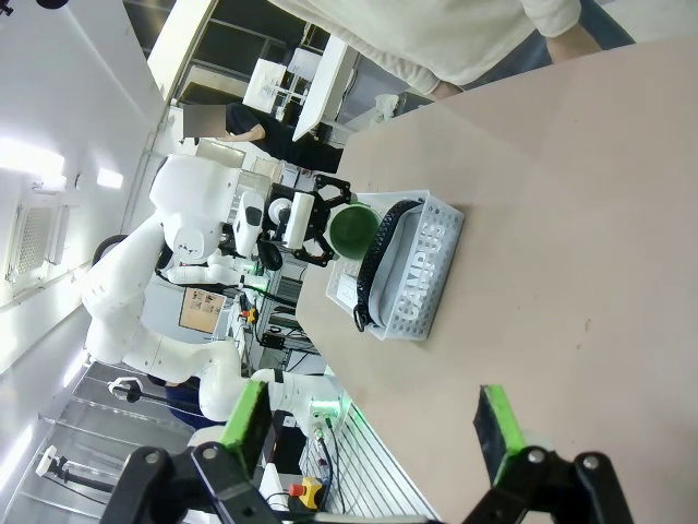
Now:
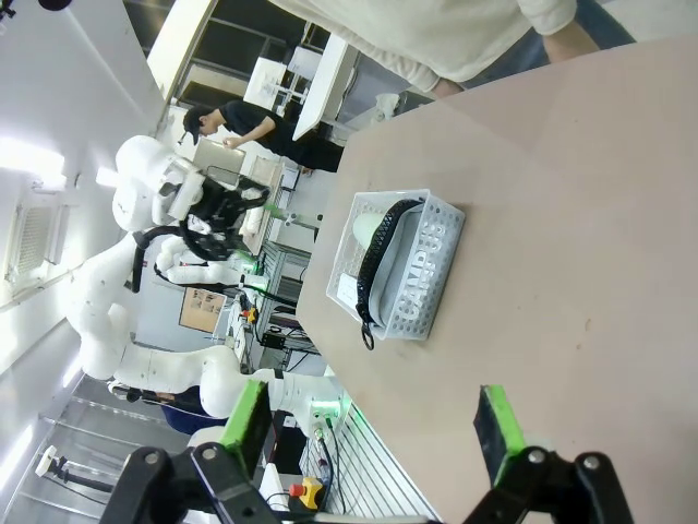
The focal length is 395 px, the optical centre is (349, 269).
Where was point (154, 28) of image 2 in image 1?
[154, 29]
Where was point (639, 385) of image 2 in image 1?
[638, 385]
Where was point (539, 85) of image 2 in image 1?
[538, 86]
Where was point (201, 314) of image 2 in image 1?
[200, 315]
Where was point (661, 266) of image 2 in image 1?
[660, 267]
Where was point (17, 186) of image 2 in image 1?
[18, 186]
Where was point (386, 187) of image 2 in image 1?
[386, 188]
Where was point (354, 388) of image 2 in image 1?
[354, 387]
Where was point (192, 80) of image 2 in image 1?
[192, 81]
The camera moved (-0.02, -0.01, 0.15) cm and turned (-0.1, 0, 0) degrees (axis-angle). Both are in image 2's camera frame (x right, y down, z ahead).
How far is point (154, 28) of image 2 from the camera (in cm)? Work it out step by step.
Same point in image 1: (154, 29)
Lens distortion: too large to triangulate
Depth by eye ≈ 464.9 cm
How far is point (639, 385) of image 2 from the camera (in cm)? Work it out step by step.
Same point in image 1: (638, 385)
Lens distortion: too large to triangulate
Depth by eye ≈ 25.2 cm
